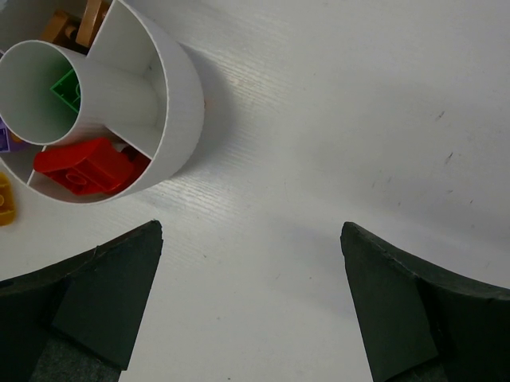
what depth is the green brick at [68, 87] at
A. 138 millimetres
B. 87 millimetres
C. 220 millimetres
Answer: C. 220 millimetres
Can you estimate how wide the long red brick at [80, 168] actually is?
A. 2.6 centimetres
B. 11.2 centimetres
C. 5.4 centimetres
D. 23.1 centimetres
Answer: C. 5.4 centimetres
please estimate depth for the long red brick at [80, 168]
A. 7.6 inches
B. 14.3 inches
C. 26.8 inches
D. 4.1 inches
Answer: A. 7.6 inches
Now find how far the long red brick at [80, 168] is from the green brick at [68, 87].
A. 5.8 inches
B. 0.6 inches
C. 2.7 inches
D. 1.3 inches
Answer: C. 2.7 inches
